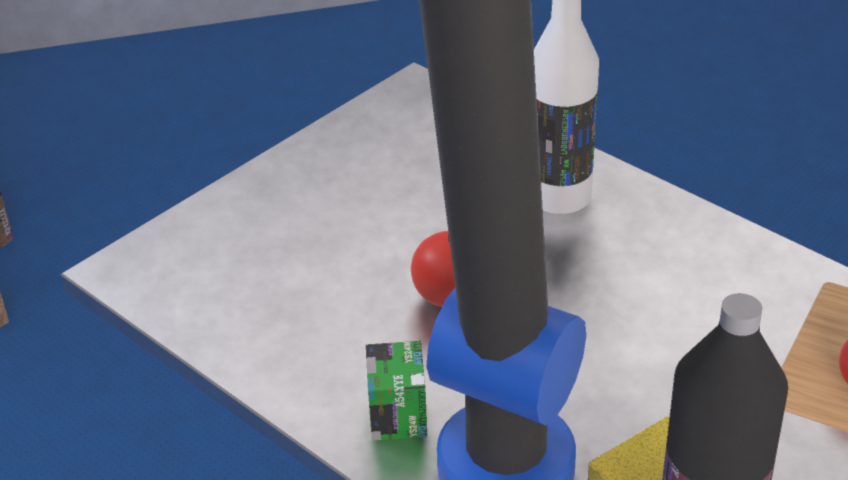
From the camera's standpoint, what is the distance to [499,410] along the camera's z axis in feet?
4.103

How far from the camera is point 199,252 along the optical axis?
1.621 meters

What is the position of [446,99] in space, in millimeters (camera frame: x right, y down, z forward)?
(16, -100, 1010)

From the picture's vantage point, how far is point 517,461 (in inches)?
50.89

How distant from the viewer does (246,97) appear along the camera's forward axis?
3.504 metres

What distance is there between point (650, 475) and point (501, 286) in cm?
28.5

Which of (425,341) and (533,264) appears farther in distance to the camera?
(425,341)

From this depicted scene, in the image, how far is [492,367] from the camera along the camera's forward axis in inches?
47.57

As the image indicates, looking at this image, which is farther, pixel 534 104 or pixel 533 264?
pixel 533 264

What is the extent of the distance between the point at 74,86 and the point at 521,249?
2661 mm

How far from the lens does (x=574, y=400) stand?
142.1cm

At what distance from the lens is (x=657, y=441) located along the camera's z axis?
1337 millimetres

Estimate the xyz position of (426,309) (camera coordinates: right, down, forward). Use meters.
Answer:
(0.003, 0.075, 1.533)

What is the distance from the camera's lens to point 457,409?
1.417 meters

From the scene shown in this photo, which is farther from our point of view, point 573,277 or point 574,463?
point 573,277

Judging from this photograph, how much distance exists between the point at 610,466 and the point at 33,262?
1998 millimetres

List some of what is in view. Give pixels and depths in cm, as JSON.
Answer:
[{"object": "box", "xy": [396, 390], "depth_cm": 134.5}]

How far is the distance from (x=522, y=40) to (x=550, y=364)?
0.330 meters
